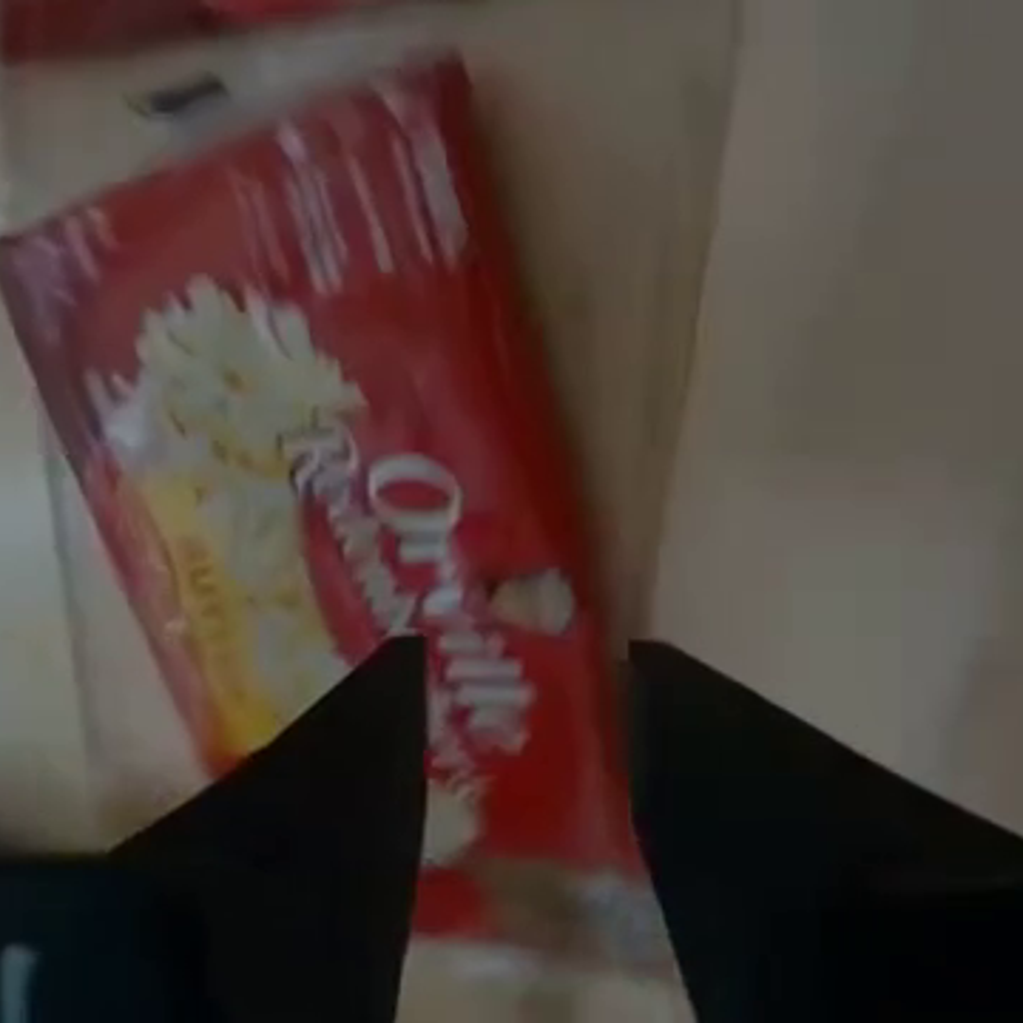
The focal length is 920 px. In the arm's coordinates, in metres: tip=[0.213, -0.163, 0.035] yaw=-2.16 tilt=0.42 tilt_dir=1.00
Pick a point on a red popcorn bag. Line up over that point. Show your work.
Red popcorn bag: at (265, 308)
Going straight down, the gripper lands at: (642, 536)
Error right in the image: about -0.060 m
Error up in the image: about 0.037 m
Image right, in the arm's axes = (cos(yaw), sin(yaw)) = (cos(-2.16), sin(-2.16)) = (-0.556, -0.831)
Image up, in the arm's axes = (-sin(yaw), cos(yaw)) = (0.831, -0.556)
Move = error right * image right + error up * image up = -0.060 * (-0.556, -0.831) + 0.037 * (0.831, -0.556) = (0.064, 0.029) m
Goal = tip + move = (0.213, -0.163) + (0.064, 0.029) = (0.277, -0.134) m
Length of the move = sqrt(0.064^2 + 0.029^2) = 0.070 m
Lined up to begin with (within 0.02 m)? 0.070 >= 0.02, so no
